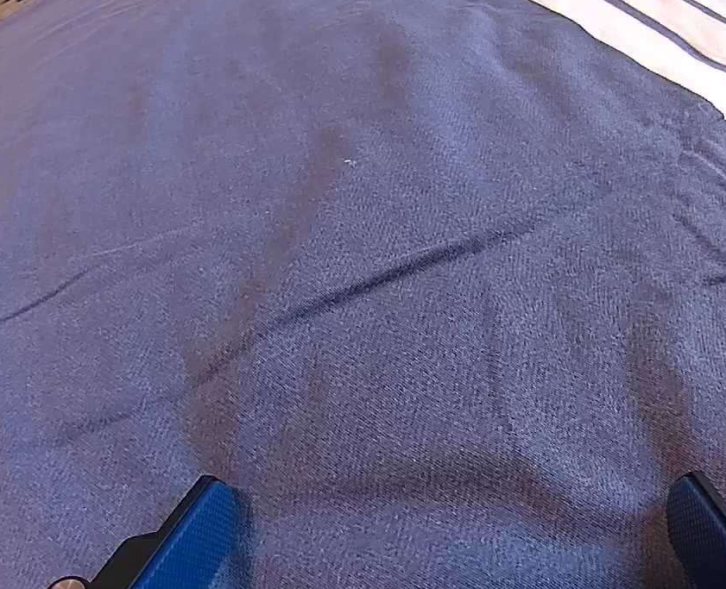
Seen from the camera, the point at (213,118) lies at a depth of 21.2 centimeters.
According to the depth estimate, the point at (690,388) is 11.0 centimeters from the camera.
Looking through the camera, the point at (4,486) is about 11.2 centimeters away.
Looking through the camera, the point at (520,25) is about 24.0 centimeters away.
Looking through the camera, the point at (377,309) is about 13.8 centimeters away.
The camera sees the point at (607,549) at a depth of 9.1 centimeters.
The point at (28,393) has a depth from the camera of 13.1 centimeters.
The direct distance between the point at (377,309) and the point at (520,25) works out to 19.1 centimeters.
